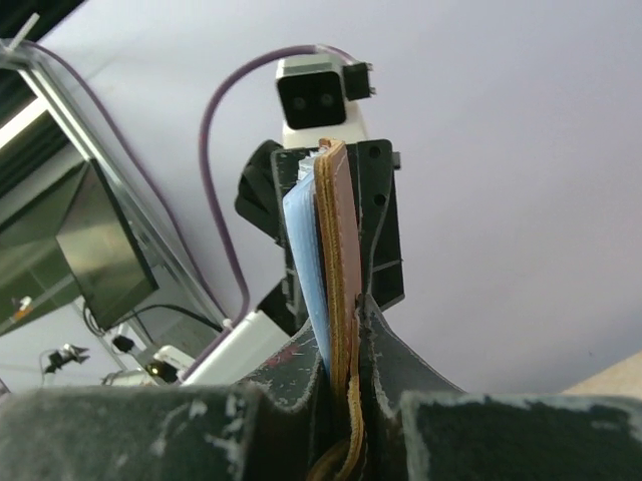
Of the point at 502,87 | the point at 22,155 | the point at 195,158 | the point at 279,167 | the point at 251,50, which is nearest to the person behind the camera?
the point at 279,167

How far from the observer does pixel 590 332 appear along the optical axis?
673 mm

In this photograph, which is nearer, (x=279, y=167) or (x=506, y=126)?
(x=279, y=167)

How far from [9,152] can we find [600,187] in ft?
12.887

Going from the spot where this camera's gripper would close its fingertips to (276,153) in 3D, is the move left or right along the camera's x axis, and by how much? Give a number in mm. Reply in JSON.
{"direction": "left", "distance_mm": 38}

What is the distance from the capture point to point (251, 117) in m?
0.701

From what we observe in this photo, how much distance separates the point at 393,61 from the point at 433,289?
0.368 meters

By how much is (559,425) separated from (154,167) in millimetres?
795

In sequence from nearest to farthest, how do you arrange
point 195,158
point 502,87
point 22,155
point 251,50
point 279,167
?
point 279,167 → point 502,87 → point 251,50 → point 195,158 → point 22,155

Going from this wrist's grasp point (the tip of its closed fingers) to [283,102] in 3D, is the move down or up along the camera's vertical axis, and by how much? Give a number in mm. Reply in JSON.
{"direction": "up", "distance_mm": 111}

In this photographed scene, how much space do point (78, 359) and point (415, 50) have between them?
3.634 m

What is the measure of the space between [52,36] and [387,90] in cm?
55.5

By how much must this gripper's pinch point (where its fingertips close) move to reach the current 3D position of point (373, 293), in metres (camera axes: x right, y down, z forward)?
(0.022, 0.011, 0.118)

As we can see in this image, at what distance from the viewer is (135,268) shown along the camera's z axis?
63.0cm

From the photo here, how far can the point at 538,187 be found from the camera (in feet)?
2.121

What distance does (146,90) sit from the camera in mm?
732

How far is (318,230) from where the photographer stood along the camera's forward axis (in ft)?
0.287

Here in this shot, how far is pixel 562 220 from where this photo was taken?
0.648 m

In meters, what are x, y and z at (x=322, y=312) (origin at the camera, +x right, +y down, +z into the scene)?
(0.000, 0.015, 0.090)

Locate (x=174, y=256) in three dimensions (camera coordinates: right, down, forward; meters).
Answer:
(-0.246, 0.026, 0.760)

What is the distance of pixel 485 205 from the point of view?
669mm

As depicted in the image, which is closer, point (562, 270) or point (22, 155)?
point (562, 270)

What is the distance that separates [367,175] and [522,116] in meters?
0.486

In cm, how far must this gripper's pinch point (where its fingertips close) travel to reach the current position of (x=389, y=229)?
12.9

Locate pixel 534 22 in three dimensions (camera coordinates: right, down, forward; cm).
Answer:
(31.0, -31.8, 60.2)

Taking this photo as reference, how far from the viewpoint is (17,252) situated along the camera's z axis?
3948mm

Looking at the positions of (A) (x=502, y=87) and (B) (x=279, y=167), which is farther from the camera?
(A) (x=502, y=87)
